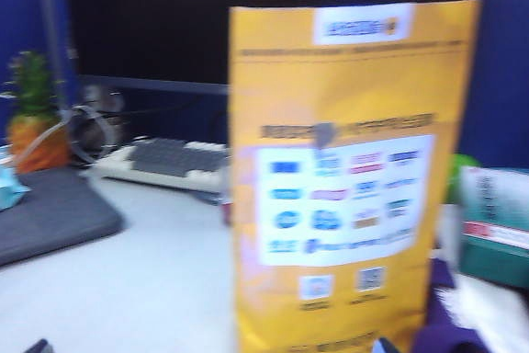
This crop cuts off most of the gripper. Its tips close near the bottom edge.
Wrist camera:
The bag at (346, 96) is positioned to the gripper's right.
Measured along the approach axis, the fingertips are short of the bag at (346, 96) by 178 mm.
